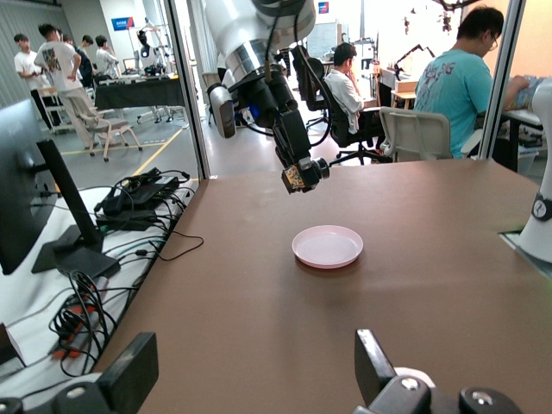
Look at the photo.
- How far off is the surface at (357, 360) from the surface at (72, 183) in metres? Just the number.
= 1.03
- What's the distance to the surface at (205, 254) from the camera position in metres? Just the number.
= 0.93
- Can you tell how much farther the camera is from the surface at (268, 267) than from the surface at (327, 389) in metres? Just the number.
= 0.31
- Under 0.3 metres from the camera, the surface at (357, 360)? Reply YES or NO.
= YES
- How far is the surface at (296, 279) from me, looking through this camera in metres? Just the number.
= 0.80
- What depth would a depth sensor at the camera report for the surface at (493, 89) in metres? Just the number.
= 1.28
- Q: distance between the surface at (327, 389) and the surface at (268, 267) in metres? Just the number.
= 0.36
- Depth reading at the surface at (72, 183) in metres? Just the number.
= 0.95
